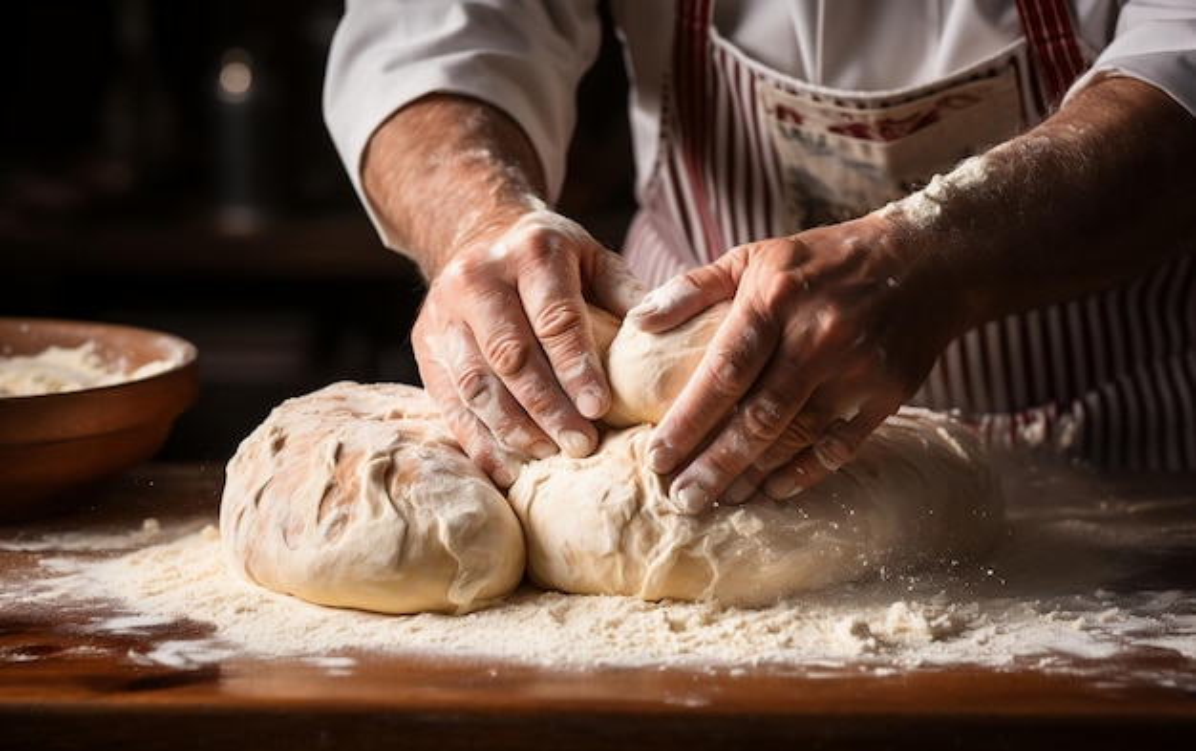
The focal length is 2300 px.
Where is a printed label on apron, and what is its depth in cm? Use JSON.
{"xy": [879, 140], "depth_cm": 163.6}
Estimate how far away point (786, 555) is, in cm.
132.3
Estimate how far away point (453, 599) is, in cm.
130.4
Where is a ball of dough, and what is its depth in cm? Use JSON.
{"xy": [757, 536], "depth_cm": 132.3}
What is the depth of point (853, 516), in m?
1.351
